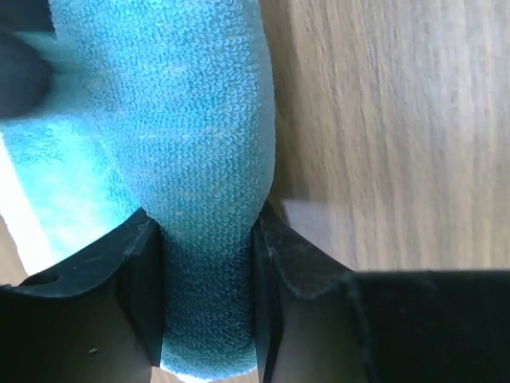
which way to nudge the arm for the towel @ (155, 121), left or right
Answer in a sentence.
Relative to the gripper, the towel is on the left.
